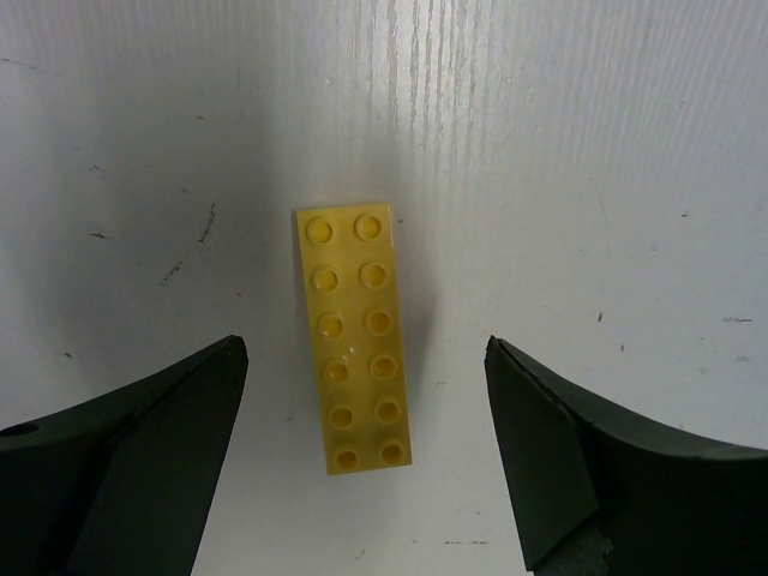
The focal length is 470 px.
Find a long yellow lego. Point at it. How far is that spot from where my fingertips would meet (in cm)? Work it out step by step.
Where the fingertips would meet: at (364, 347), depth ≈ 14.9 cm
Long yellow lego: at (348, 246), depth ≈ 15.9 cm
Ahead = object depth − fingertip depth = 15.9 − 14.9 = 1.0 cm
Right of the fingertips ≈ -0.6 cm
Down from the fingertips ≈ -3.3 cm
Total distance = √(ahead² + right² + down²) = √(1.0² + (-0.6)² + (-3.3)²) = 3.5 cm
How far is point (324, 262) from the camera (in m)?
0.159
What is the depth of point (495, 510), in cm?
24.6
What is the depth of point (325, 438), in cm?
16.6
